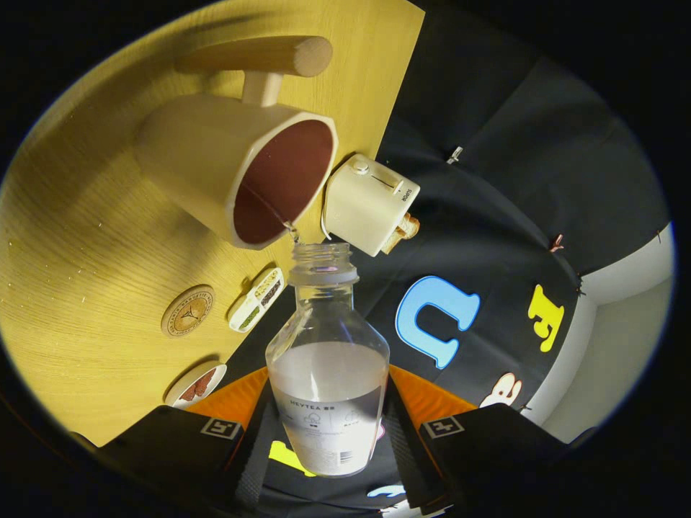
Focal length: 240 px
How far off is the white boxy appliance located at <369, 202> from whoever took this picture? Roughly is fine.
16 inches
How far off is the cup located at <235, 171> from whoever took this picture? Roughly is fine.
3 inches
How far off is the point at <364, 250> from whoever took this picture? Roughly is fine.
22 inches
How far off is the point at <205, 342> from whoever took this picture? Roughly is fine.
12 inches
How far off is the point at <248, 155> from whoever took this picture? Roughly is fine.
3 inches
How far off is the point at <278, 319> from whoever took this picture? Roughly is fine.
26 inches
